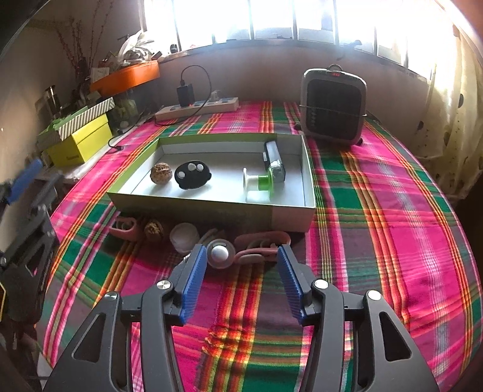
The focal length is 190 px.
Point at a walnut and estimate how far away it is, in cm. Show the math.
Position in the image: (161, 173)
Endpoints: (152, 182), (169, 165)
Size in the image = sqrt((169 - 152)**2 + (182 - 165)**2) = 24 px
Real size ~ 3.2 cm
Distance from the camera = focal length * real size / size in the image = 190 * 3.2 / 24 = 25.3 cm
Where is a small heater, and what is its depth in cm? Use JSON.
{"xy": [332, 105], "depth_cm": 24.7}
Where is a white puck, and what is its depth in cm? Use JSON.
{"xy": [185, 237], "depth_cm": 16.2}
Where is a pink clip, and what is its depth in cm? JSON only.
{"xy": [123, 227], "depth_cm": 18.1}
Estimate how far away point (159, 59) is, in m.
0.50
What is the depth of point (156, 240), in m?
0.17
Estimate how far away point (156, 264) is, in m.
0.16
